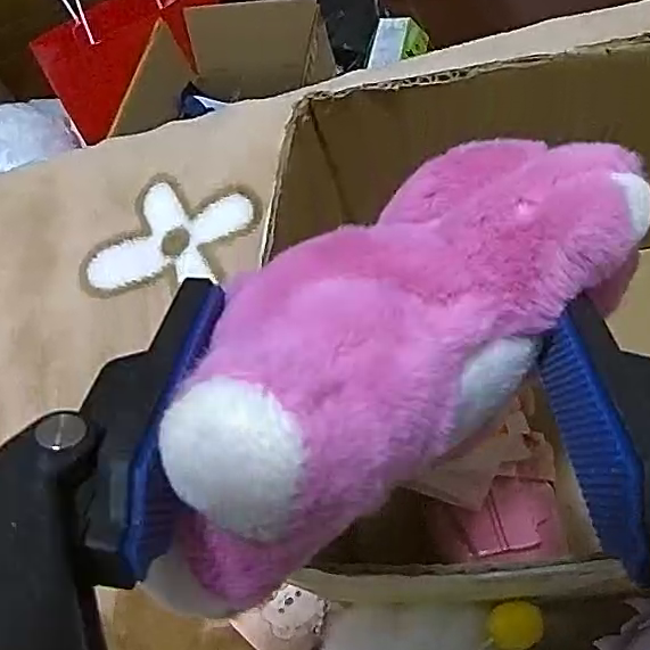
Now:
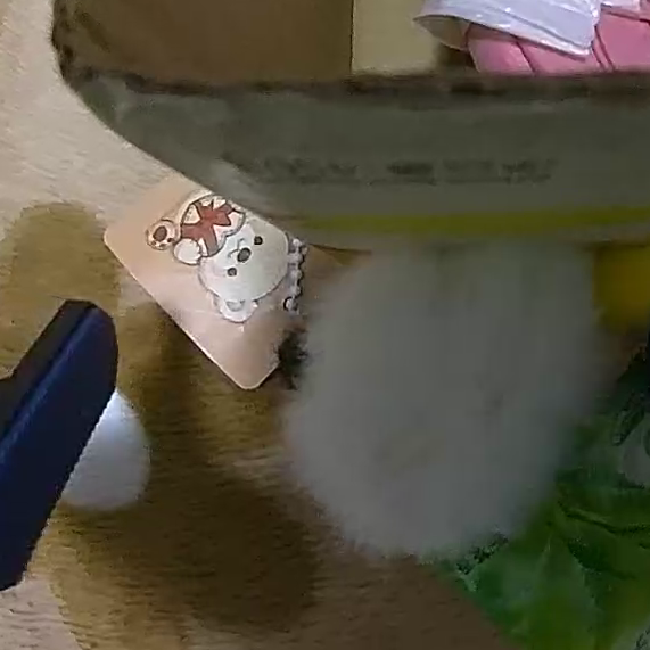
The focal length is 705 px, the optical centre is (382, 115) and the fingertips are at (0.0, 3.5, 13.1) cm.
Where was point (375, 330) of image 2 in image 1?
[356, 646]
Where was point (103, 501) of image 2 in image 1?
out of view
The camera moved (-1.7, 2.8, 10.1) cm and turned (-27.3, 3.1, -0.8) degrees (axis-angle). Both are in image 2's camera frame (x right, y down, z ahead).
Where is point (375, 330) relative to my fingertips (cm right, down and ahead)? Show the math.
Match in image 1: (356, 646)
Lens distortion: too large to triangulate
Estimated depth ≈ 10.3 cm
Right of the camera ≈ -0.1 cm
Down from the camera ≈ 3.3 cm
Offset = (right, down, depth) - fingertips = (-0.1, 3.3, 10.3) - (0.0, 3.5, 13.1) = (-0.1, -0.2, -2.8) cm
Between the fingers? maybe
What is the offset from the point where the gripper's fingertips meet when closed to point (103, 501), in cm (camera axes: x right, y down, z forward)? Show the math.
Match in image 1: out of view, so can't triangulate
Estimated depth ≈ 13.6 cm
Right of the camera ≈ -6.5 cm
Down from the camera ≈ 9.0 cm
Offset = (right, down, depth) - fingertips = (-6.5, 9.0, 13.6) - (0.0, 3.5, 13.1) = (-6.5, 5.5, 0.5) cm
Between the fingers? no
